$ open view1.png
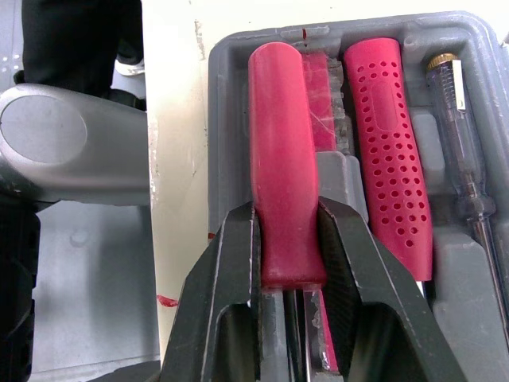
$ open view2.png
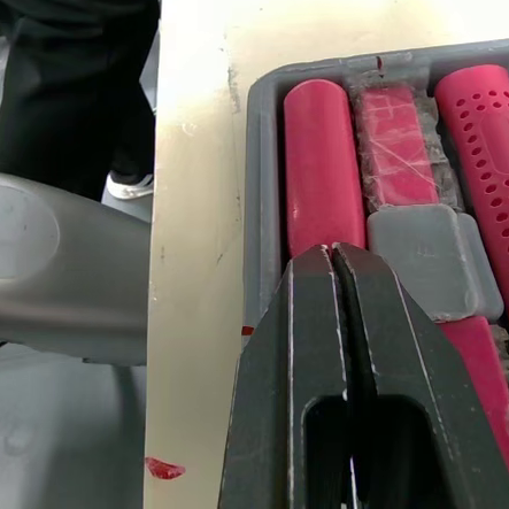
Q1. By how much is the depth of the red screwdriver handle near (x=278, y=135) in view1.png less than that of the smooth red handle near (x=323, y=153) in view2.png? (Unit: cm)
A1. 2.8cm.

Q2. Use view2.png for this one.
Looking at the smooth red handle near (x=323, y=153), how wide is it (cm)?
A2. Approximately 2.0cm.

